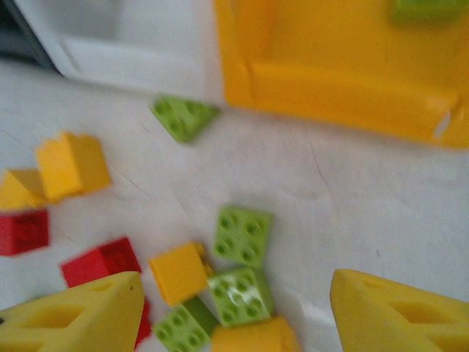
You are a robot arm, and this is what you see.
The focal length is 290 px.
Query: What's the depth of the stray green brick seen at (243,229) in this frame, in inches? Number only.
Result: 6.7
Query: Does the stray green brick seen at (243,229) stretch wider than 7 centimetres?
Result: no
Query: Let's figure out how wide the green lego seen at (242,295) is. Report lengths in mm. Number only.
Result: 35
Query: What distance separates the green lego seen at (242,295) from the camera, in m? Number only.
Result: 0.176
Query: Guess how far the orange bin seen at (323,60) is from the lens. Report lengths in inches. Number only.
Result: 6.7
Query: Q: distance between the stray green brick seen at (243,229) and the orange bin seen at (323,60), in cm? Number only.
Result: 11.1
